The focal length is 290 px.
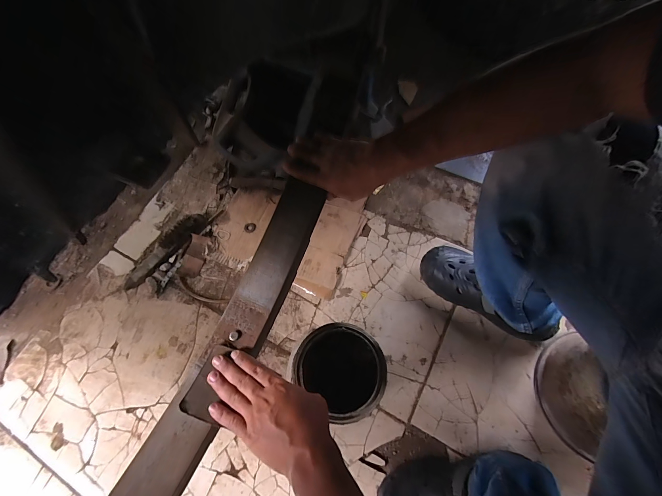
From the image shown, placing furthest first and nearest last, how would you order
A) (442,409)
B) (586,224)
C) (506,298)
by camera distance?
(442,409), (506,298), (586,224)

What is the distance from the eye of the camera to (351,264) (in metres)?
0.712

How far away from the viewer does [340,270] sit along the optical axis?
0.701 m

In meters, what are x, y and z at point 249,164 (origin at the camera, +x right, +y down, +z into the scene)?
(-0.225, -0.233, 0.812)

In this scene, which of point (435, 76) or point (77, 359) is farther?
point (435, 76)

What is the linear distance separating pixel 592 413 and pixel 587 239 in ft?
1.111

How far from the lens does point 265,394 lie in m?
0.351

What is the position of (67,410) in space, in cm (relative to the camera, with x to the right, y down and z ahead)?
(-55.0, 33.9, 61.0)

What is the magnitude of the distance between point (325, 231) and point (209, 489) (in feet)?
1.887

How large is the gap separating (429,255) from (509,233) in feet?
0.980

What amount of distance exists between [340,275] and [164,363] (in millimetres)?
435

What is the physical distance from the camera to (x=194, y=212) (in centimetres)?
77.2

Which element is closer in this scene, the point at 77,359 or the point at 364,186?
the point at 364,186

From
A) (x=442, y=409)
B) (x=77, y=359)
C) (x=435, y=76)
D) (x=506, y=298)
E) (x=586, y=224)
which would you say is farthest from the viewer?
(x=435, y=76)

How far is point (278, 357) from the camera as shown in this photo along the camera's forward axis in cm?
63.6

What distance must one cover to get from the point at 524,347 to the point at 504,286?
18.7 centimetres

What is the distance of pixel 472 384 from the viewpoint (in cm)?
58.3

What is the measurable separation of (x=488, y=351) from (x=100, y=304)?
880 millimetres

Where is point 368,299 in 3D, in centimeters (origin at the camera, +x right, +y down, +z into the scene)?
(8.5, 11.8, 67.0)

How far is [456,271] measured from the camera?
24.19 inches

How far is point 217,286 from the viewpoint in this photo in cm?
70.2

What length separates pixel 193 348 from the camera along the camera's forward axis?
65.1 centimetres

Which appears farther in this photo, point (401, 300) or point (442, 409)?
point (401, 300)
